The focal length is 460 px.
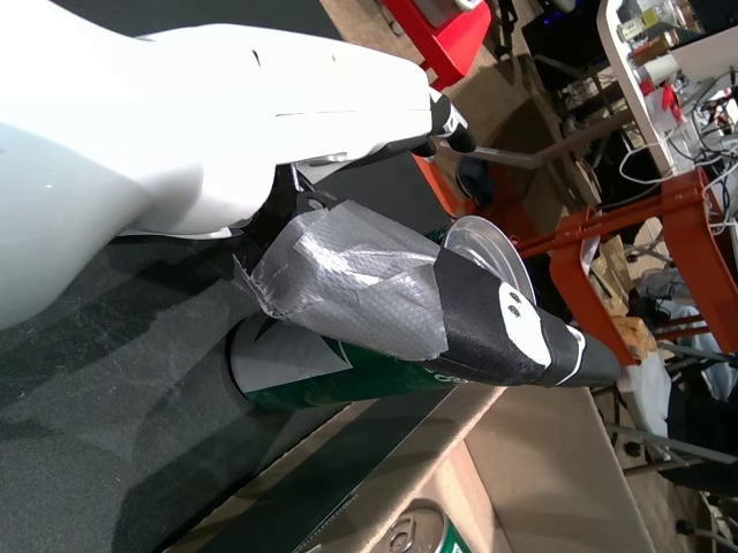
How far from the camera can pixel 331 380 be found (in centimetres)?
17.3

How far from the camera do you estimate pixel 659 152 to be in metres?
1.239

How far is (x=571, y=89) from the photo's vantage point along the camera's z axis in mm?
3269

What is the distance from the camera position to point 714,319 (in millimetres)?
1068

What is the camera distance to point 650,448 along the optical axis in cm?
141.5

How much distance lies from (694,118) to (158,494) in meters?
1.629

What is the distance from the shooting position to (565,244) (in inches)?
49.17

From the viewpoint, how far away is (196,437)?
19.5 cm

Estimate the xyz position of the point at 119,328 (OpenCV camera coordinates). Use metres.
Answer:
(-0.106, 0.021, 0.186)

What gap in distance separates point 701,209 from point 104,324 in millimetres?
1185

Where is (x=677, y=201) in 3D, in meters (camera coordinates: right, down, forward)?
(0.692, -0.176, 1.054)

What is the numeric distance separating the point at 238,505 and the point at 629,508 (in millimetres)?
213

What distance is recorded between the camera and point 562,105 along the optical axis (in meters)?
3.253

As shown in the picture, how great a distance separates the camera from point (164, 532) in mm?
176

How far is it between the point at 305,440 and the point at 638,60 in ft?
4.804

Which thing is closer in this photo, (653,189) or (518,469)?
(518,469)

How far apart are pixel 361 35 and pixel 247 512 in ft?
6.255

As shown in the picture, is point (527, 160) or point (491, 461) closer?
point (491, 461)

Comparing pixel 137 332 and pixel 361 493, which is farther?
pixel 137 332

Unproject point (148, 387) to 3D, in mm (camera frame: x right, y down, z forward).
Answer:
(-95, 46, 188)

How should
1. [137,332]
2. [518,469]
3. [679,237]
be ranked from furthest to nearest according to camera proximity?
[679,237]
[518,469]
[137,332]

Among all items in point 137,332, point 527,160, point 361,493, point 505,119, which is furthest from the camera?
point 505,119

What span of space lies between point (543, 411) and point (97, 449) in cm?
22.4
